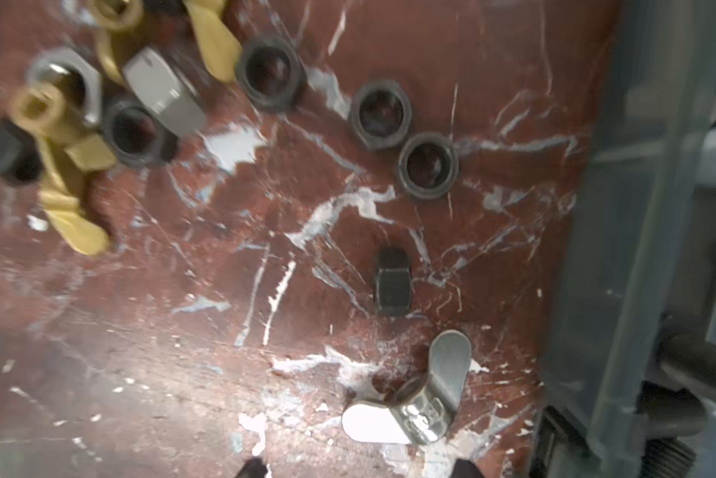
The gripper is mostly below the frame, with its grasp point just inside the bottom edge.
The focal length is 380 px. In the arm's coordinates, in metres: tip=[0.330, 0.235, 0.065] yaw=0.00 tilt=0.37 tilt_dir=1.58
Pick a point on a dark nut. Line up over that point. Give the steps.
Dark nut: pixel (381, 110)
Where the gripper would land: (360, 381)
Gap right in the image ≈ 0.007 m
Gap up in the image ≈ 0.095 m
Image right, in the arm's axes = (cos(yaw), sin(yaw)) = (cos(0.00), sin(0.00)) = (1.000, 0.000)
Image up, in the arm's axes = (-sin(yaw), cos(yaw)) = (0.000, 1.000)
Move = gap right · image right + gap up · image up = 0.007 · (1.000, 0.000) + 0.095 · (0.000, 1.000) = (0.007, 0.095) m
New position = tip + move = (0.330, 0.235) + (0.007, 0.095) = (0.337, 0.330) m
Distance to move = √(0.007² + 0.095²) = 0.095 m
Lined up before the move (within 0.02 m)? 0.095 ≥ 0.02, so no
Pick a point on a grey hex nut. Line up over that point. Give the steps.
Grey hex nut: pixel (162, 89)
Where the gripper would land: (360, 381)
Gap right in the image ≈ -0.060 m
Gap up in the image ≈ 0.095 m
Image right, in the arm's axes = (cos(yaw), sin(yaw)) = (cos(0.00), sin(0.00)) = (1.000, 0.000)
Image up, in the arm's axes = (-sin(yaw), cos(yaw)) = (0.000, 1.000)
Move = gap right · image right + gap up · image up = -0.060 · (1.000, 0.000) + 0.095 · (0.000, 1.000) = (-0.060, 0.095) m
New position = tip + move = (0.330, 0.235) + (-0.060, 0.095) = (0.270, 0.330) m
Distance to move = √((-0.060)² + 0.095²) = 0.112 m
Lined up before the move (within 0.02 m)? 0.112 ≥ 0.02, so no
